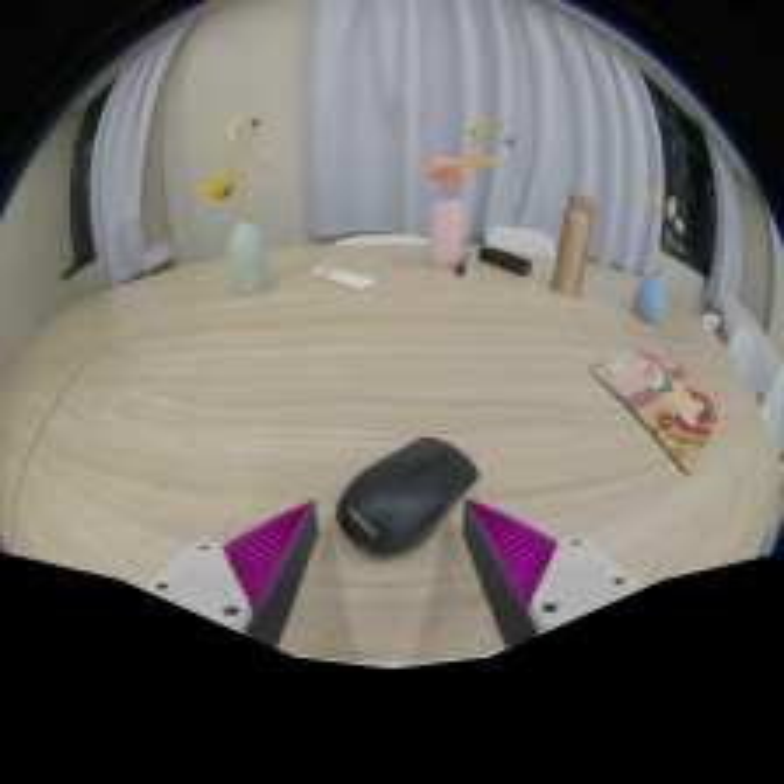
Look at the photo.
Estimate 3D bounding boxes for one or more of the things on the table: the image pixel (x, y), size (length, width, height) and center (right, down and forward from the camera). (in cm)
black computer mouse: [397, 502]; [9.5, 5.2, 3.5]; [1.1, 7.0, 19.5] cm

